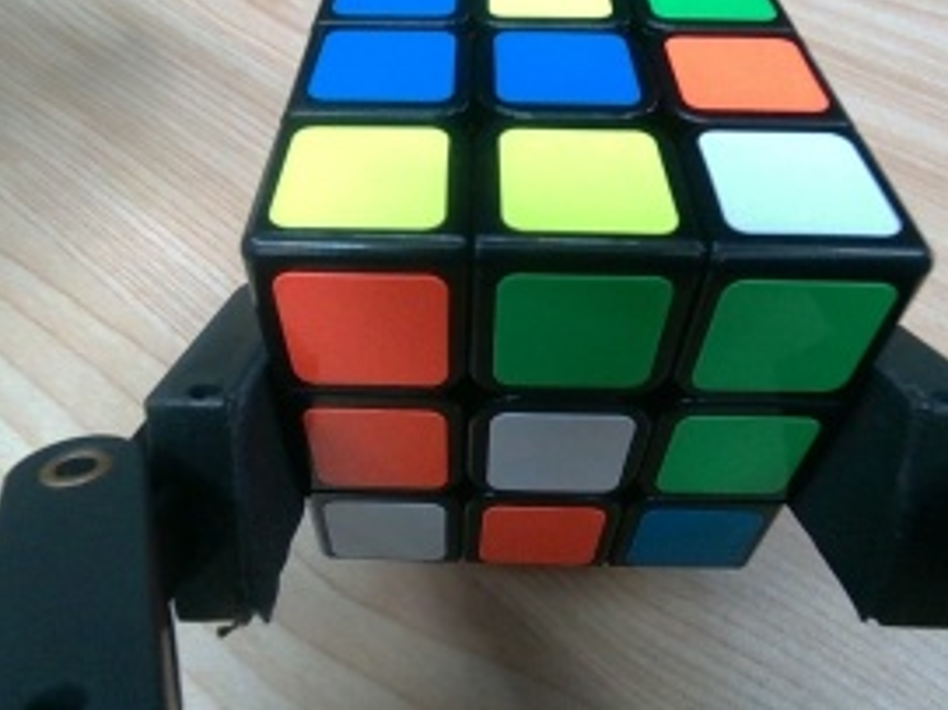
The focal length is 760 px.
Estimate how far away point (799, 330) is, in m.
0.061
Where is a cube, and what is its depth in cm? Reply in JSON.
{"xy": [575, 253], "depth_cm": 5.6}
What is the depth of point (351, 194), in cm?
5.8
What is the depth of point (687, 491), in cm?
7.8
